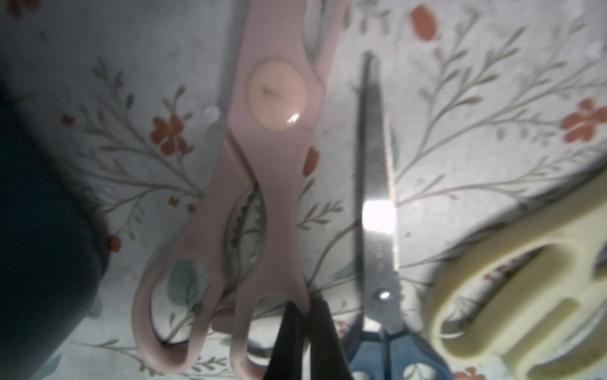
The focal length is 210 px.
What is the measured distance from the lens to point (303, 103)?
0.208 feet

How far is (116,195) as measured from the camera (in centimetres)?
7.8

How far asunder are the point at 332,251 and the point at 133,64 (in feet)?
0.29

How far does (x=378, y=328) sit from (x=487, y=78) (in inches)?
3.78

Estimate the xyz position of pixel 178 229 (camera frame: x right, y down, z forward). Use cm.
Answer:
(-4.8, 1.4, 8.2)

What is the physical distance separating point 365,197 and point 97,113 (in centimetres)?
9.1

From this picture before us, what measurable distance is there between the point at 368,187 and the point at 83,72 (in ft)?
0.31

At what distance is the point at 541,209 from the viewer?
0.258ft

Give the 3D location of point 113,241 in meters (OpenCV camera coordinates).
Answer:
(-0.075, 0.019, 0.084)

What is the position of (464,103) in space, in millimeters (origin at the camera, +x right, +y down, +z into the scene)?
(50, -25, 67)

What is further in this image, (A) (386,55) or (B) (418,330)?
(B) (418,330)

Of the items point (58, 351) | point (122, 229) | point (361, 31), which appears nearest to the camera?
point (361, 31)

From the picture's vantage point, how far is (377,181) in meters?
0.07

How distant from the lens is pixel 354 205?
0.08 metres

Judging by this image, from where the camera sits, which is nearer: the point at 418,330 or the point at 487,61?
the point at 487,61

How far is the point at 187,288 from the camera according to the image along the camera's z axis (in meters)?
0.09

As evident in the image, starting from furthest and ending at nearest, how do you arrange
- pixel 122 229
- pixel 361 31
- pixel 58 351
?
pixel 58 351, pixel 122 229, pixel 361 31

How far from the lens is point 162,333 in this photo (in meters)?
0.10

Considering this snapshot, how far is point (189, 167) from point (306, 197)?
0.137ft

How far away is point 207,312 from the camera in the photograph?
0.298ft

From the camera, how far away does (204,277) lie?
0.09 meters

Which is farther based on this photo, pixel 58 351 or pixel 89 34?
pixel 58 351

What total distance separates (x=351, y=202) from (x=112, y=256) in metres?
0.10
